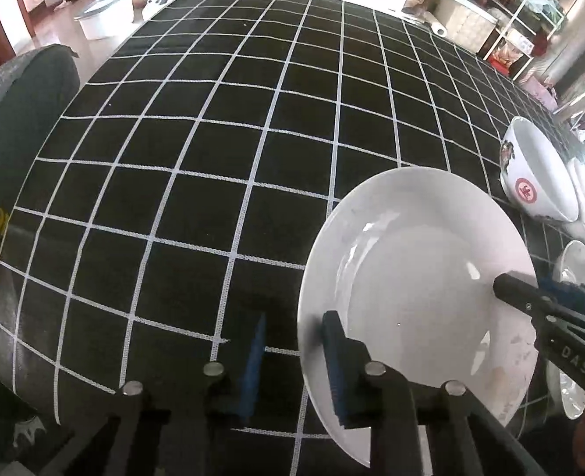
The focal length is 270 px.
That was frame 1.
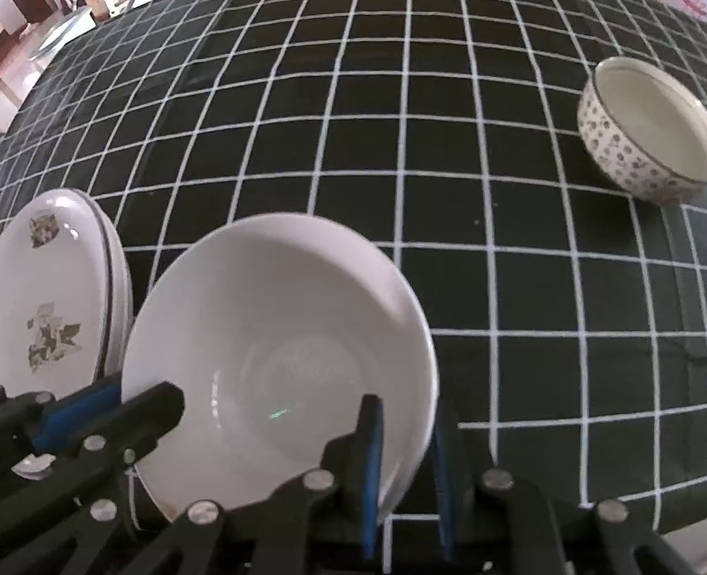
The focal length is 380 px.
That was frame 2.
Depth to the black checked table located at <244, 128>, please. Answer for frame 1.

roughly 156mm

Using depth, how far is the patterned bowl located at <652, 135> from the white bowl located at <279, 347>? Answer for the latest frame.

roughly 210mm

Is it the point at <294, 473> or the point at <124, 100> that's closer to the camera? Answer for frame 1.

the point at <294, 473>

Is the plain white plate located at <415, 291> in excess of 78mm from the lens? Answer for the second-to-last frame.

yes

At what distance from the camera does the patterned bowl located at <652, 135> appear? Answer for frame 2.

roughly 140mm

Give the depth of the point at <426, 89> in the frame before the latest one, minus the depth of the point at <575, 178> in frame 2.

35mm

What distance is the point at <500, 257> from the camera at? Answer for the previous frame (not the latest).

roughly 131mm

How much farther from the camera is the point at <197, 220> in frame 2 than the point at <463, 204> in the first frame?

54mm

